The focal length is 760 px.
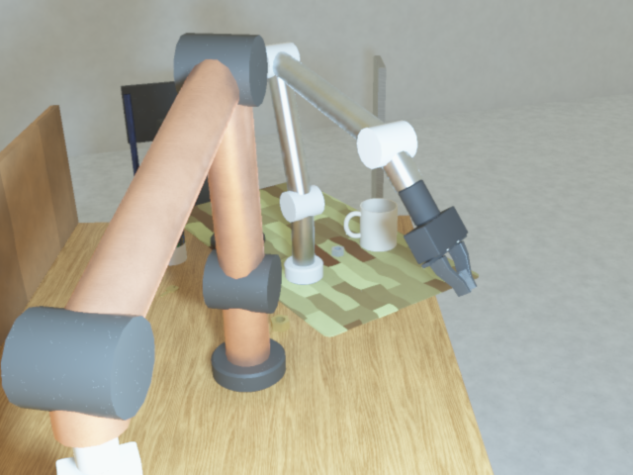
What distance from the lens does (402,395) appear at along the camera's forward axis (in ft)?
4.000

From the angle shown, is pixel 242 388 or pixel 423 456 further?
pixel 242 388

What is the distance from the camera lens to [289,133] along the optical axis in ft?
4.783

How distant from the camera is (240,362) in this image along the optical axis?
1.236 m

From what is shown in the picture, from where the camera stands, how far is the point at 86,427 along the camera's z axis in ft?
2.271

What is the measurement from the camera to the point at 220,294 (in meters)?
1.173

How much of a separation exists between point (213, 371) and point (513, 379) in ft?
5.365

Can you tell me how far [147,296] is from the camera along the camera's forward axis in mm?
753

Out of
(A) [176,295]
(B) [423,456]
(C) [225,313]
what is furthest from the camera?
(A) [176,295]

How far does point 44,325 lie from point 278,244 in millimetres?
1053

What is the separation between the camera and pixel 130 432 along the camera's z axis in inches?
45.24

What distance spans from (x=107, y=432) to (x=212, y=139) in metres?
0.369

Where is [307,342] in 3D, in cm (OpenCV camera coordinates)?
(-1.7, 18.9, 136.0)

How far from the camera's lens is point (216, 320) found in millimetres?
1435

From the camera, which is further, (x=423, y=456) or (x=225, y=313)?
(x=225, y=313)

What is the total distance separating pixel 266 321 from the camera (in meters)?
1.230

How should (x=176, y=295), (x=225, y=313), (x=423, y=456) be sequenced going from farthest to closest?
(x=176, y=295)
(x=225, y=313)
(x=423, y=456)

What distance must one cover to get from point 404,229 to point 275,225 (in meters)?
0.306

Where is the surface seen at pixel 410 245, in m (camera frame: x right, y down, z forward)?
(0.139, 0.012, 1.117)

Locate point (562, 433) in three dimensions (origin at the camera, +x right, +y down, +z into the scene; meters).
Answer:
(0.770, 0.615, 2.365)

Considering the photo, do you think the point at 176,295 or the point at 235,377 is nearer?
the point at 235,377

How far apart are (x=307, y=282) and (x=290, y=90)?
1.263 feet

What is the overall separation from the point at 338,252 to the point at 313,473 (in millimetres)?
663
